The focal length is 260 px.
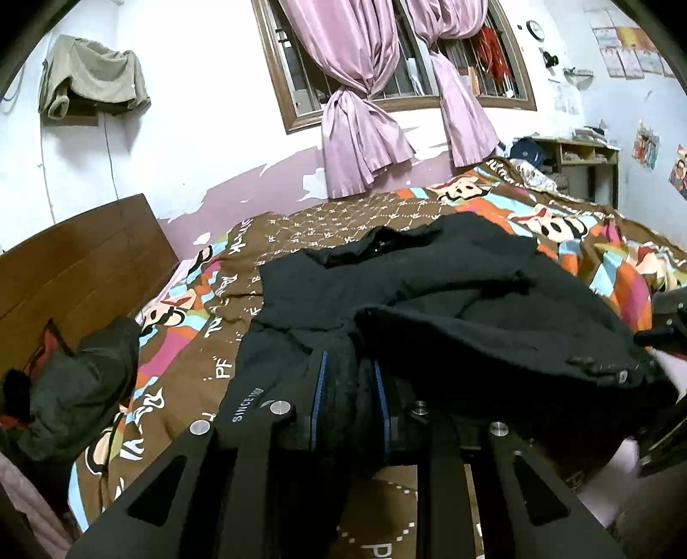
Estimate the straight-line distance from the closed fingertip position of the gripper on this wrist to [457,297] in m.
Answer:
0.24

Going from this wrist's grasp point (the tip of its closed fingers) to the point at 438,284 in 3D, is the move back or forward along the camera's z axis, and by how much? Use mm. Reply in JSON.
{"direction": "forward", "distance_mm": 203}

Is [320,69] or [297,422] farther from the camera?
[320,69]

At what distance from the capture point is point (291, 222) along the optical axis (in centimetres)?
106.7

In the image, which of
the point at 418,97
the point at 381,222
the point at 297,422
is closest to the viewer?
the point at 297,422

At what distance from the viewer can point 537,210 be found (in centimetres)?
74.1

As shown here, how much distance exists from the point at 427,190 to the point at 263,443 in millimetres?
1301

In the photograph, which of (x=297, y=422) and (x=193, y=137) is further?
(x=193, y=137)

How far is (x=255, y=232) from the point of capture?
101.8 cm

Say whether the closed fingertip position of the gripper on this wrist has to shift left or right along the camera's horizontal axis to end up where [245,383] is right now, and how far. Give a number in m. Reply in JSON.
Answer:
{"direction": "left", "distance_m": 0.109}

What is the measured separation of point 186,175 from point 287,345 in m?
1.35

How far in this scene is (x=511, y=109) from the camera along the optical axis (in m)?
1.21

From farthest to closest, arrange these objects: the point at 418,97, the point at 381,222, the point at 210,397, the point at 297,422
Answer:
the point at 418,97
the point at 381,222
the point at 210,397
the point at 297,422

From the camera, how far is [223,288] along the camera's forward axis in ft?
2.33

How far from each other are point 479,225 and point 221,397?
1.748 ft

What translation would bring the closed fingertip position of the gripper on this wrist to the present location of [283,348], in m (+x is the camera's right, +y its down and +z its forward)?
(-0.075, 0.036, 0.186)

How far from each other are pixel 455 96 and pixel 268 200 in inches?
48.94

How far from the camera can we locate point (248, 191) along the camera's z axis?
128.1 cm

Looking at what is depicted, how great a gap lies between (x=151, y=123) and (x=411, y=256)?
1593 millimetres

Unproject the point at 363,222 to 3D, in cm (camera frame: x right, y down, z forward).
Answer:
(6.2, -22.1, 82.4)

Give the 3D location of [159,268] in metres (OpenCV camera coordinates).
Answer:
(-0.940, -0.115, 1.102)

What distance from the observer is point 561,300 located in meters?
0.29

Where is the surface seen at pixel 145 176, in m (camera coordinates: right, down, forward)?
(-1.140, -0.654, 1.087)

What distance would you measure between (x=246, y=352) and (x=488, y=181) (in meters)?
1.39

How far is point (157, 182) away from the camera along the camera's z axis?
1.13m

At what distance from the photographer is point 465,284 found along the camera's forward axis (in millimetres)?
330
